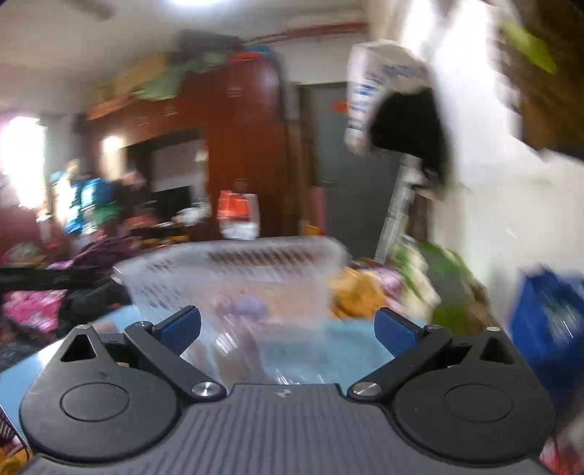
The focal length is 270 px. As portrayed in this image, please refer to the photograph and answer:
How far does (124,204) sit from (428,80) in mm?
3353

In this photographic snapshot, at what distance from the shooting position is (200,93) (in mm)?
2482

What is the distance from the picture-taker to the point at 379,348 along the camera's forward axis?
12.57 inches

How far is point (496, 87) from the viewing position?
0.575m

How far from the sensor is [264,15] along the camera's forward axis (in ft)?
8.006

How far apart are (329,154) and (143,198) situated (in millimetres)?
2332

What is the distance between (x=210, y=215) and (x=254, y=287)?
2.536 metres

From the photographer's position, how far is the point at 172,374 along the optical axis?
0.196 ft

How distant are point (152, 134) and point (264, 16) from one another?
6.311 feet

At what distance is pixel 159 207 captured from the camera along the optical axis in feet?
10.008

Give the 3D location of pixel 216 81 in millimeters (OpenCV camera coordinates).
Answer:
(-777, -1613, 2430)

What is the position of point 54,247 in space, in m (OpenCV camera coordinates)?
(-2.977, 0.107, 2.478)

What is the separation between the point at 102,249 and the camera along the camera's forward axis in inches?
49.40

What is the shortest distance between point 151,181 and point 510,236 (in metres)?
3.689

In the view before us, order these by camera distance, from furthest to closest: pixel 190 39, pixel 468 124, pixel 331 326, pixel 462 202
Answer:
pixel 190 39, pixel 462 202, pixel 468 124, pixel 331 326

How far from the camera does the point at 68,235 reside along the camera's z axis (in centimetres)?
268.3

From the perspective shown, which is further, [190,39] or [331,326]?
[190,39]

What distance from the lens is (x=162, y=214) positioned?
3.031 m

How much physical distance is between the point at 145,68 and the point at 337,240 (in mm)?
3125

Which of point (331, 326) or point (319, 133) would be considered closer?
point (331, 326)

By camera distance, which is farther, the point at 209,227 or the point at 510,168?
the point at 209,227

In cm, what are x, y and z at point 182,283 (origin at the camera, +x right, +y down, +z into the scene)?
(-11.9, 5.0, 27.9)

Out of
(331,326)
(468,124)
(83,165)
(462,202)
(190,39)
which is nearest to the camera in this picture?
(331,326)
